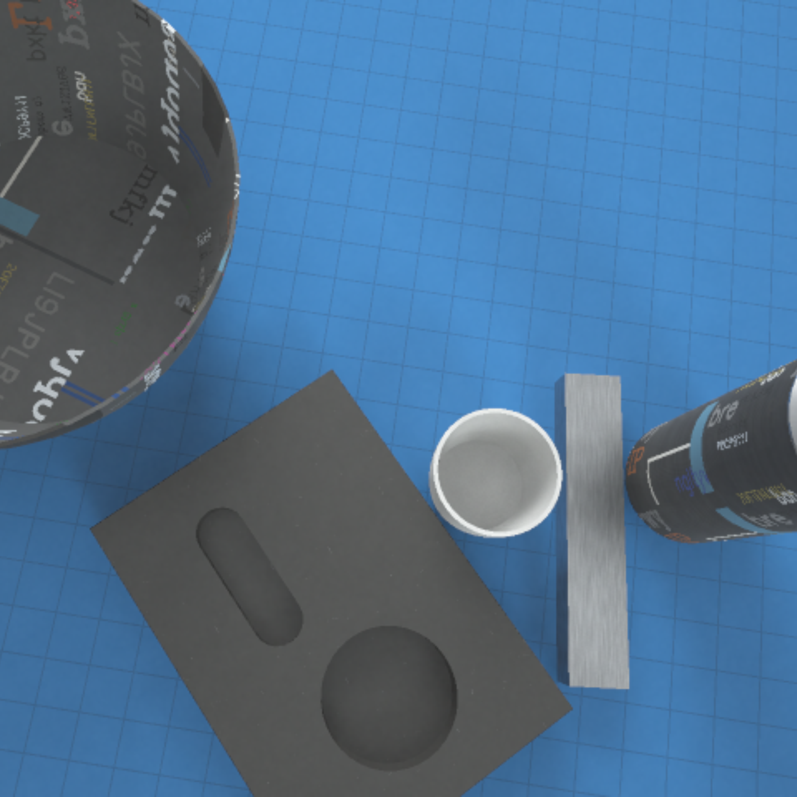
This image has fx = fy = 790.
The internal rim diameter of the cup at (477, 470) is 1.8 inches.
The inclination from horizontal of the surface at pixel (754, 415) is 90 degrees.
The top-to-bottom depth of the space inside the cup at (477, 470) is 1.6 inches.
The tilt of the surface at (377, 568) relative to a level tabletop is 0 degrees.
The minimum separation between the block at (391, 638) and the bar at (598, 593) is 0.2 inches.
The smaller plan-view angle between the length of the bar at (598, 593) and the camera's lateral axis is 88 degrees.
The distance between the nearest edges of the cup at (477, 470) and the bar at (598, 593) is 0.4 inches.
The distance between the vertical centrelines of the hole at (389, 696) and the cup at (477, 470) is 3.7 inches.
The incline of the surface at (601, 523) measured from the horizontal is 0 degrees.
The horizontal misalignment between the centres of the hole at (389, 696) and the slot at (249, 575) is 2.8 inches.
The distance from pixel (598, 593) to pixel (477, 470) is 2.8 inches.
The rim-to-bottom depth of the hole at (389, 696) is 0.5 inches.
